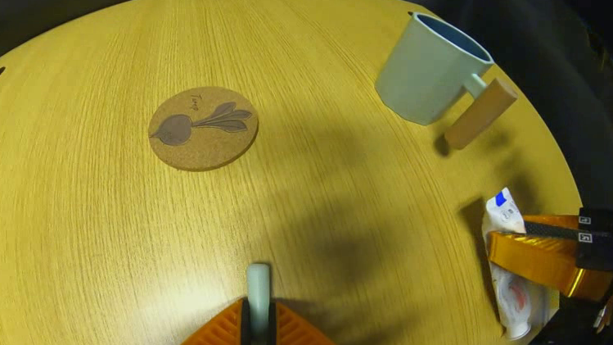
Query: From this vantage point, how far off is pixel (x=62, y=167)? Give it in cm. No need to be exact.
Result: approx. 14 cm
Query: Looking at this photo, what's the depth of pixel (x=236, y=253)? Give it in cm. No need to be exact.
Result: approx. 14 cm
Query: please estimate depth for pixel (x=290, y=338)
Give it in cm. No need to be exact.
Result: approx. 10 cm
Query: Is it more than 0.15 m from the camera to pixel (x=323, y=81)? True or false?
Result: true
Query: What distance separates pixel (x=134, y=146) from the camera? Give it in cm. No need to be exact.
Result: approx. 16 cm
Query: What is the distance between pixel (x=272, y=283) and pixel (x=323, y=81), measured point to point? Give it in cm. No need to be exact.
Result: approx. 20 cm
